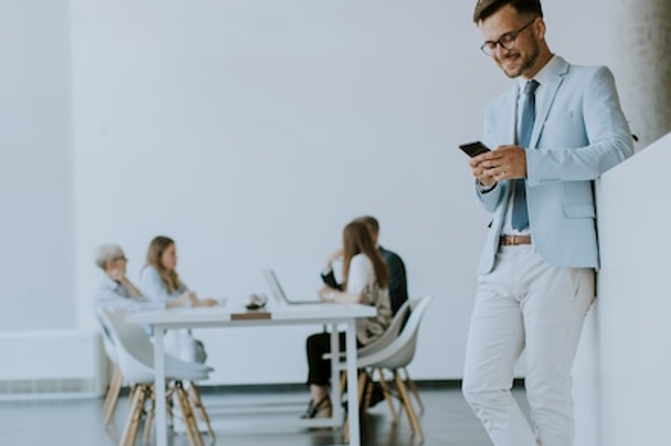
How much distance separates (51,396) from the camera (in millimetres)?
12629

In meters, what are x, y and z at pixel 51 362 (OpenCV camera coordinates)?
(-2.82, 1.39, 12.65)

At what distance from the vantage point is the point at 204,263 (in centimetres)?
1276

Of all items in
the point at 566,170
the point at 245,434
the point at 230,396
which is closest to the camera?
the point at 566,170

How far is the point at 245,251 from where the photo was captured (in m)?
12.8

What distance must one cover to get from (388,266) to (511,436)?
5.93 meters

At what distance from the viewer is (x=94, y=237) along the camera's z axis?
12.9 metres

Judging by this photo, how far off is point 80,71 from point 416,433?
6297 millimetres

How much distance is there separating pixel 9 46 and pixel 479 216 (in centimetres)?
513

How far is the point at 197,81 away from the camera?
12.9 metres

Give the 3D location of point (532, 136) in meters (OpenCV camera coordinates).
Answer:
(0.65, -0.29, 4.28)

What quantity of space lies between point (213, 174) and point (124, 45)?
161 cm

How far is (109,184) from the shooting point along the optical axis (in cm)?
1285

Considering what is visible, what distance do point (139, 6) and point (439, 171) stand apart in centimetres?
345

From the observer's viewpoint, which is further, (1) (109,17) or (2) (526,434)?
(1) (109,17)

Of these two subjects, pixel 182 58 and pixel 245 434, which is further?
pixel 182 58

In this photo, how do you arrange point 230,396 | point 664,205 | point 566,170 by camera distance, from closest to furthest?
point 664,205 < point 566,170 < point 230,396

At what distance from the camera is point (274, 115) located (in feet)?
42.4

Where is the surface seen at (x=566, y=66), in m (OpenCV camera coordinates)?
(0.76, -0.52, 4.28)

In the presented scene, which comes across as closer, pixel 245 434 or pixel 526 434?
pixel 526 434

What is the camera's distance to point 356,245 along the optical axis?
9.03 m

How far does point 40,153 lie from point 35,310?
163 centimetres

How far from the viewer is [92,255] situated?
12.9 m
